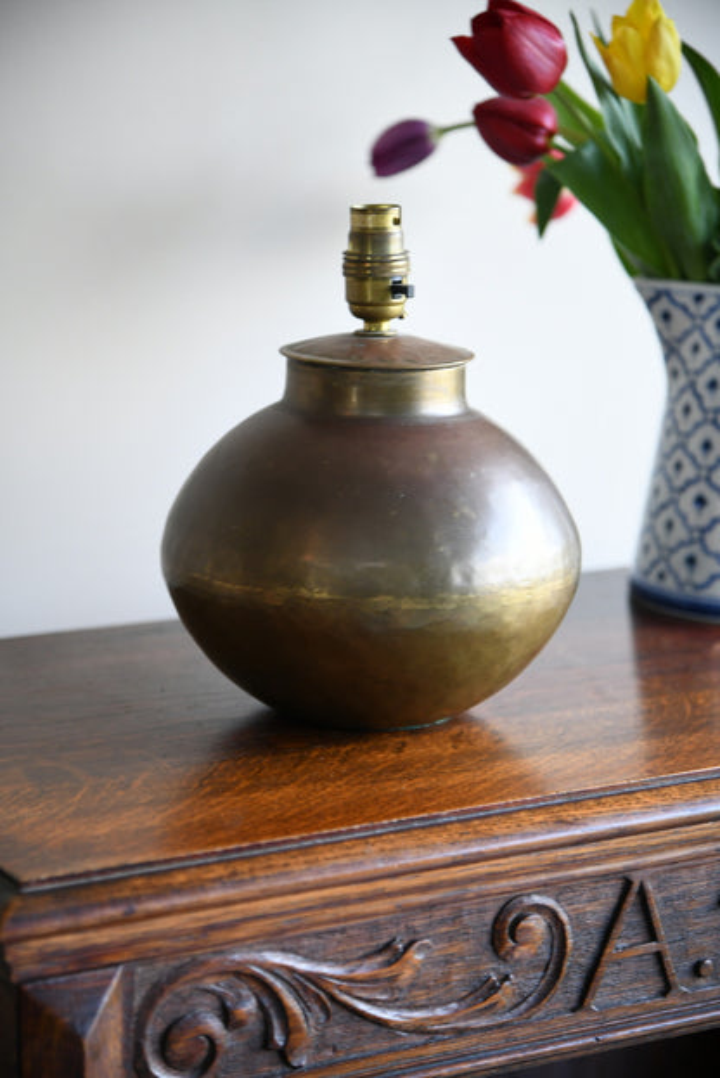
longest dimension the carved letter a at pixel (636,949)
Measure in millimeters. 63
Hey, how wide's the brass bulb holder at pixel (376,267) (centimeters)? 3.2
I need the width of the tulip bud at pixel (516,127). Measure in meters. 0.036
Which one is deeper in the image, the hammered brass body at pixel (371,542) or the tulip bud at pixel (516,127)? tulip bud
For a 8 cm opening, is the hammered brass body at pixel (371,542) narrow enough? no
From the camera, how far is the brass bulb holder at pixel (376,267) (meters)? 0.959
